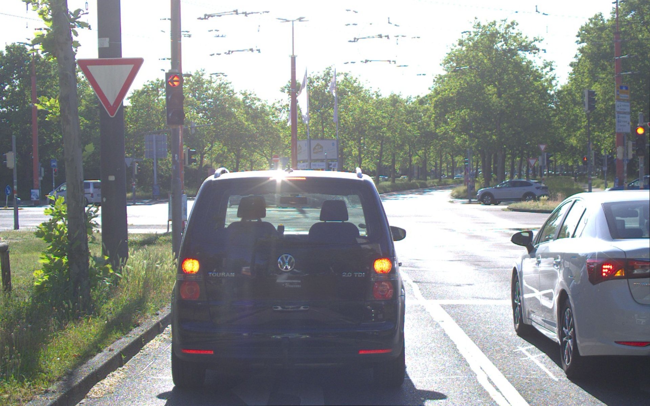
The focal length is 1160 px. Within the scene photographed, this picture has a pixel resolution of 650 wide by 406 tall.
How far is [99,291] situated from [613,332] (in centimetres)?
654

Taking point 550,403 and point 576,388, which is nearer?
point 550,403

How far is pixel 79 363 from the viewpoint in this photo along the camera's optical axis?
905 cm

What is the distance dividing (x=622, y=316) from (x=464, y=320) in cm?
493

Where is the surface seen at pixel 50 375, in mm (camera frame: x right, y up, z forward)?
(-1947, -1254, 8308)

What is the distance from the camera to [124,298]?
13531 millimetres

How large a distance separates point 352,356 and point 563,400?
62.3 inches

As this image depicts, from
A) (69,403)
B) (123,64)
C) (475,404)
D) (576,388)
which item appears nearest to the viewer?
(69,403)

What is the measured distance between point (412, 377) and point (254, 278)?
1.96 meters

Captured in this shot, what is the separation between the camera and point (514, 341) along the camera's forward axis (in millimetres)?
11391

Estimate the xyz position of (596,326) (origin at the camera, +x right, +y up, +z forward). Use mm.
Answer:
(2003, -933, 8503)

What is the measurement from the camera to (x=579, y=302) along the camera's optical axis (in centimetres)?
890

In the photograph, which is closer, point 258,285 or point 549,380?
point 258,285

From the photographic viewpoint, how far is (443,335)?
11898 millimetres

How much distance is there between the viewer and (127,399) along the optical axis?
822cm

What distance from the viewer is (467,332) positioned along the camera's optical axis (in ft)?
39.3

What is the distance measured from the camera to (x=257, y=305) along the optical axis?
7.95 meters

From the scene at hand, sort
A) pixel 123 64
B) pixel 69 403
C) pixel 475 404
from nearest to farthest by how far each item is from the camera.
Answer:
pixel 69 403 → pixel 475 404 → pixel 123 64

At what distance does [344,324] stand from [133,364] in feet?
8.24

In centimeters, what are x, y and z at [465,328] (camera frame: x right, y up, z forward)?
(152, -137, 1234)

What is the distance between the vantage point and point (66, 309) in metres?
11.4

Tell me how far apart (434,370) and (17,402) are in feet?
11.9

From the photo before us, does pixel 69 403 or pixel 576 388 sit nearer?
pixel 69 403
